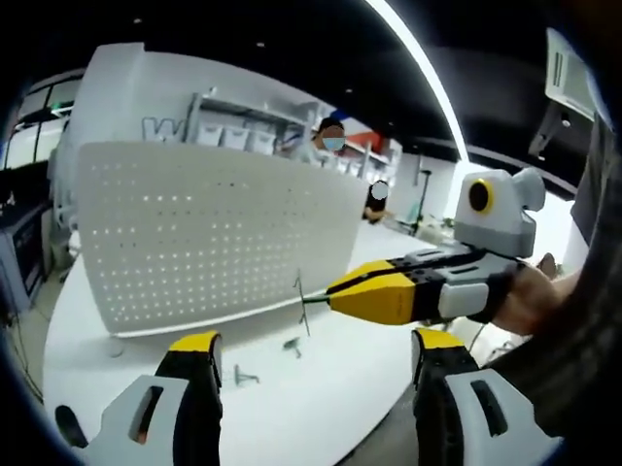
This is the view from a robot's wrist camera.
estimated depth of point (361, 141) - 417.5cm
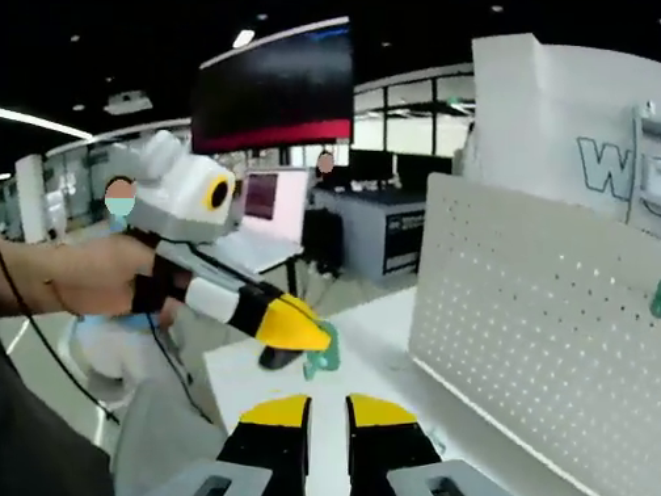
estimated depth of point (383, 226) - 237.5cm
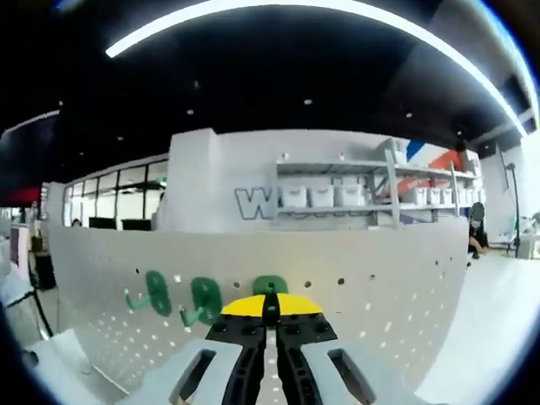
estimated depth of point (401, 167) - 200.1cm
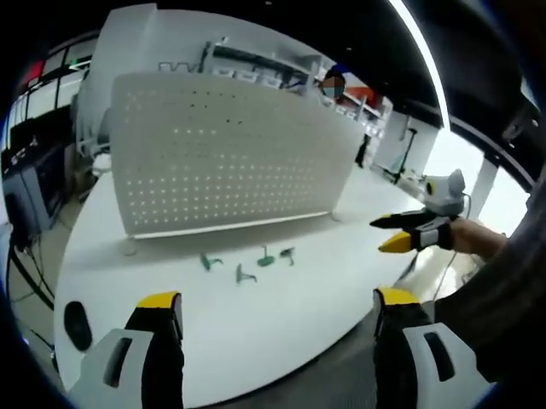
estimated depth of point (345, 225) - 65.7cm
